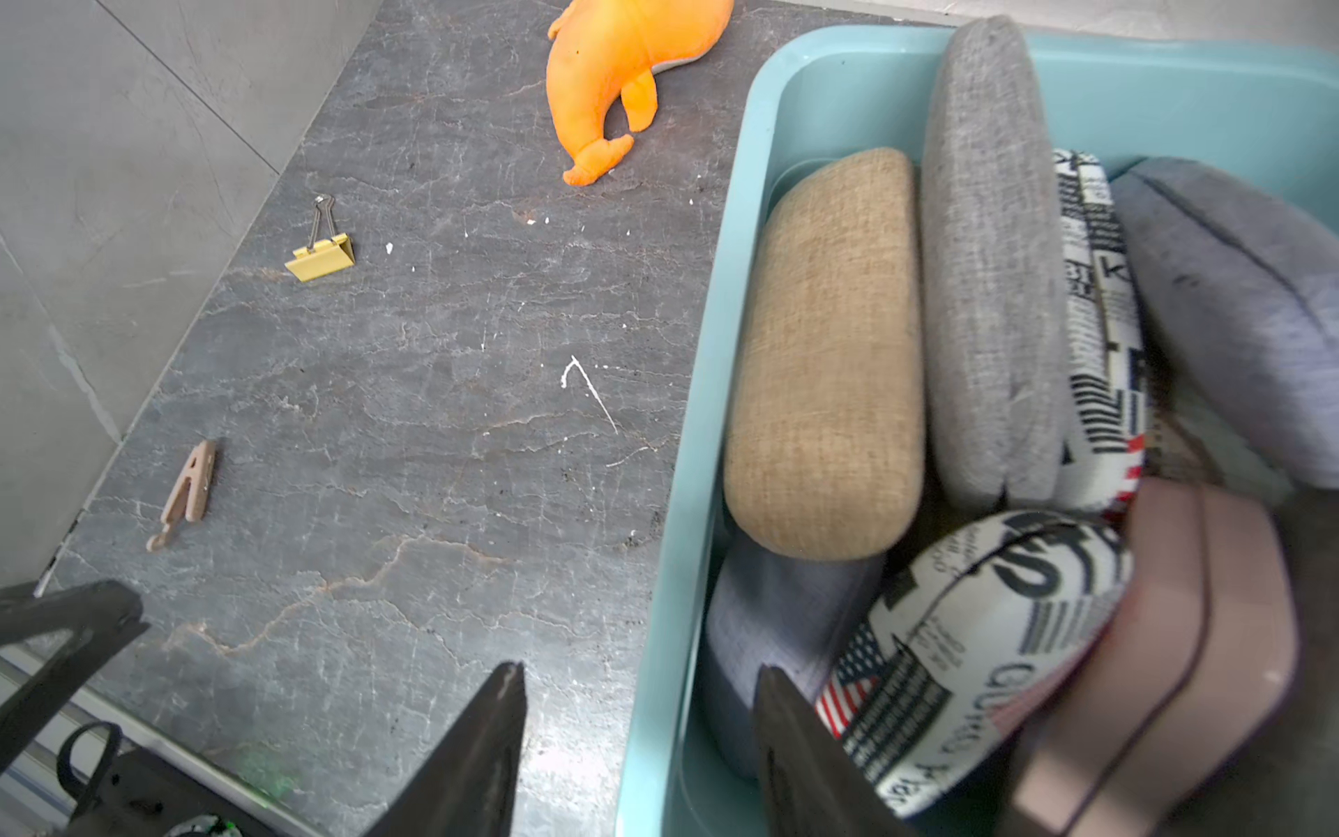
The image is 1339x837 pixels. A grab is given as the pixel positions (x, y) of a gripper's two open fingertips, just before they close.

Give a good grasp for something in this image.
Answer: [[324, 231], [328, 285]]

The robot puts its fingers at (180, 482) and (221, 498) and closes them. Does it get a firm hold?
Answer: Yes

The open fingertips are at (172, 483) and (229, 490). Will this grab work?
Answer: Yes

